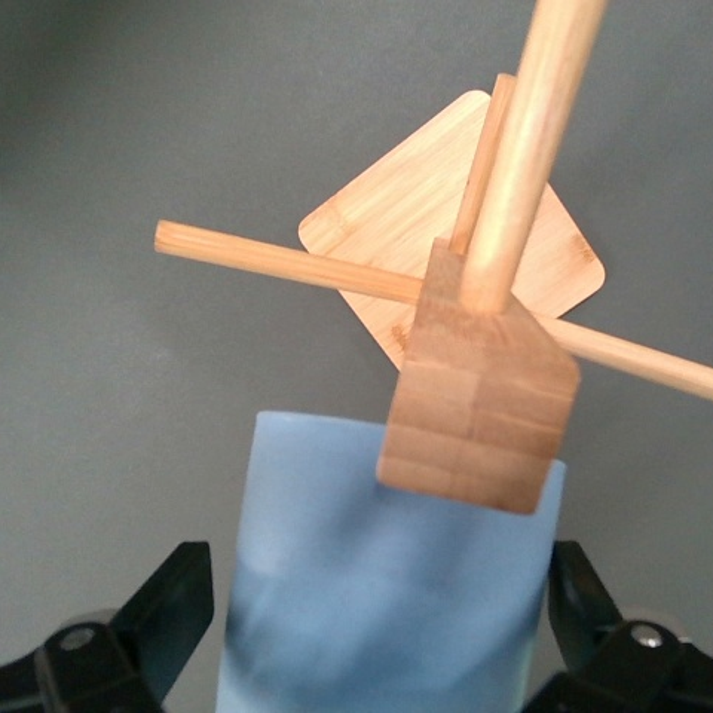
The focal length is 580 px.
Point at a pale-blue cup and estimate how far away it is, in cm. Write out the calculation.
Location: (381, 597)
Edge pixels: (238, 559), (539, 602)
Size in pixels = √((539 − 238)² + (602 − 559)²) = 304 px
Actual size ≈ 7.1 cm
Depth = focal length × actual size / size in pixels = 580 × 7.1 / 304 = 13.5 cm
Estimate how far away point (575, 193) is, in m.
0.41
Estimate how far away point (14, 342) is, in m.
0.45
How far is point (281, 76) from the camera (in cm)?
40.0
